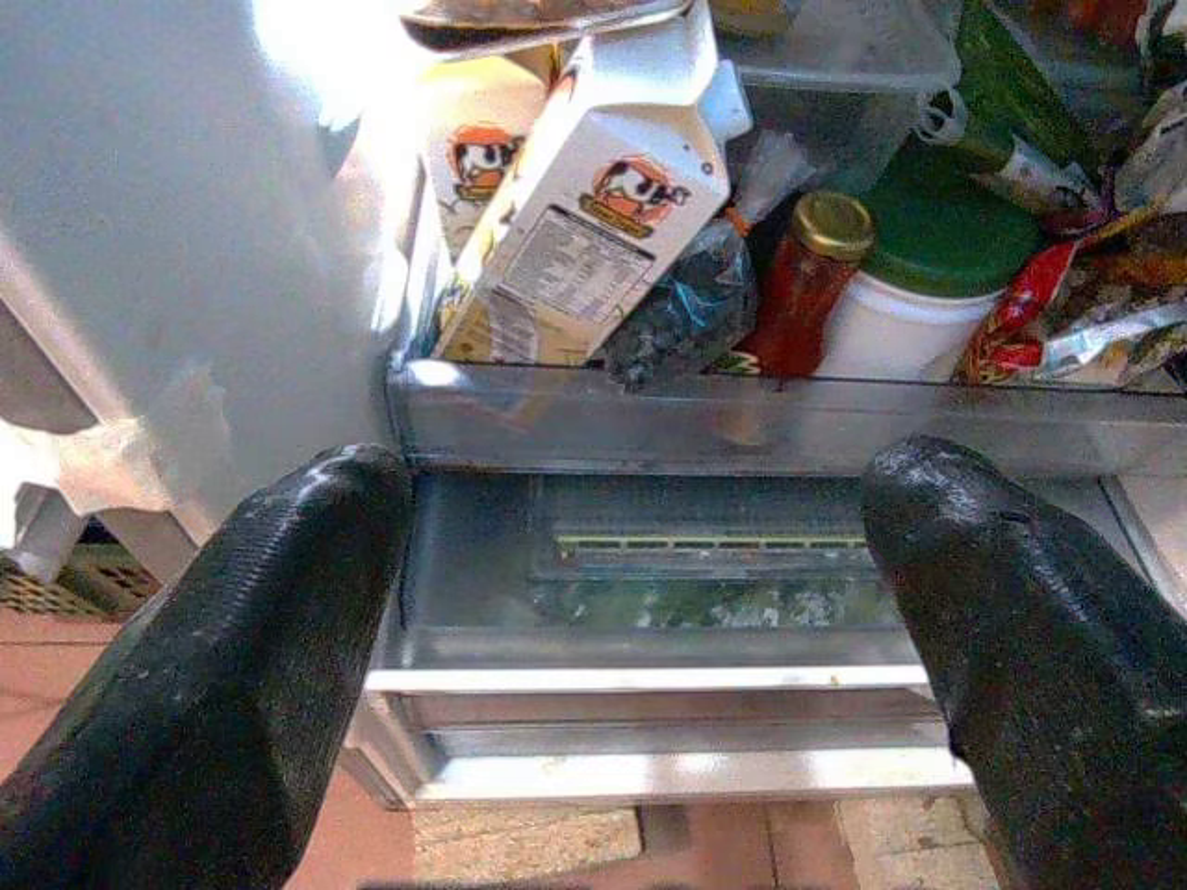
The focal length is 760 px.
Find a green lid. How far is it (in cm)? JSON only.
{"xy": [954, 240], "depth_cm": 35.7}
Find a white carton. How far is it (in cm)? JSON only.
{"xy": [616, 180], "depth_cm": 28.9}
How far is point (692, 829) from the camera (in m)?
0.716
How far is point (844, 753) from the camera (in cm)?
64.4
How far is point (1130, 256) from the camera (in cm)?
37.3
